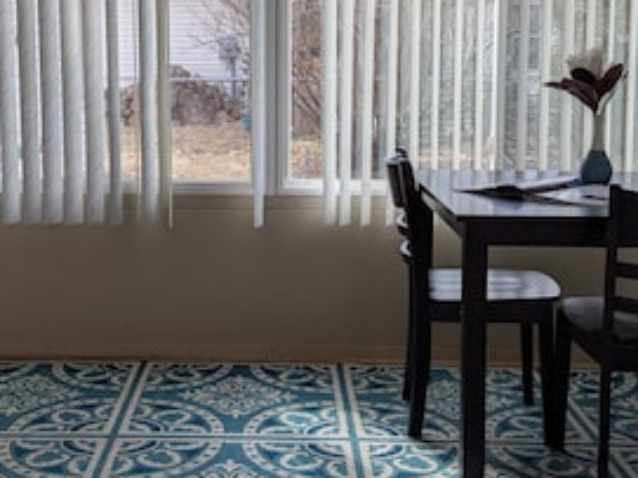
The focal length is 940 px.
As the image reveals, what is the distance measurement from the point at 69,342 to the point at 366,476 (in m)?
1.62

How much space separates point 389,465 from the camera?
9.72ft

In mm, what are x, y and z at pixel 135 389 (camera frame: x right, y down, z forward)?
(-693, 563, 3566)

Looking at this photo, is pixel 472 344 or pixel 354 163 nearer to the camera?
pixel 472 344

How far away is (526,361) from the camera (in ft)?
11.3

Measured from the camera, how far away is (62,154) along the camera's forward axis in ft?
12.2

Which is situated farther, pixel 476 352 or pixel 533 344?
pixel 533 344

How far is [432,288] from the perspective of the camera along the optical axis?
10.4 feet

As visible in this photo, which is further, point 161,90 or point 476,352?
point 161,90

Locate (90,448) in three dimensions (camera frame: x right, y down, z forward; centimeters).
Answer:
(-73, 66, 303)

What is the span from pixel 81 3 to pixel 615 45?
2.11 meters

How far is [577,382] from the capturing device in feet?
12.4

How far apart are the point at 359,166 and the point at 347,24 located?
0.56 meters

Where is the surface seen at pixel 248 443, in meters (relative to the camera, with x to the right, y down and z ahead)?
(-0.23, 0.66, 3.09)

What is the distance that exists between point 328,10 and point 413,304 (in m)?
1.23

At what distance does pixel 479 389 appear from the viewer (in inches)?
109

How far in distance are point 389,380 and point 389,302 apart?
1.19 feet

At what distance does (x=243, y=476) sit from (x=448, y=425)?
80cm

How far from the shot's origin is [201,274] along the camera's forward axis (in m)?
3.93

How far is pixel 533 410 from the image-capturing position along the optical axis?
11.3 ft

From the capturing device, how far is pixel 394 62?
369cm
